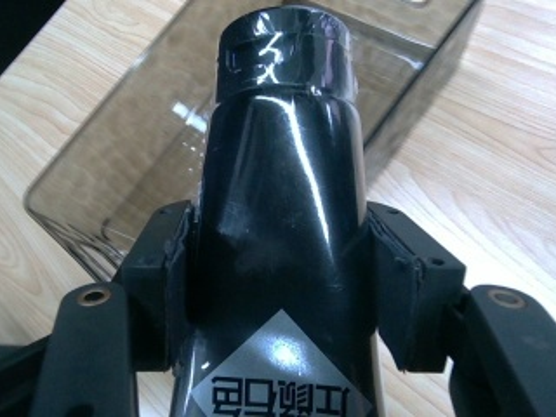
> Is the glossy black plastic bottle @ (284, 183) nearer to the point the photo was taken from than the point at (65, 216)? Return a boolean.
True
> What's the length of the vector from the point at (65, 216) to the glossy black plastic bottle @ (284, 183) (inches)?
I get 8.5 in.
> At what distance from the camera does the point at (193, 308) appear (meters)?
The point at (193, 308) sits about 0.081 m away.
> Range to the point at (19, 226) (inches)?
The depth is 12.0 in.
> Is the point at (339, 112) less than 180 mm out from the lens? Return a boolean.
True
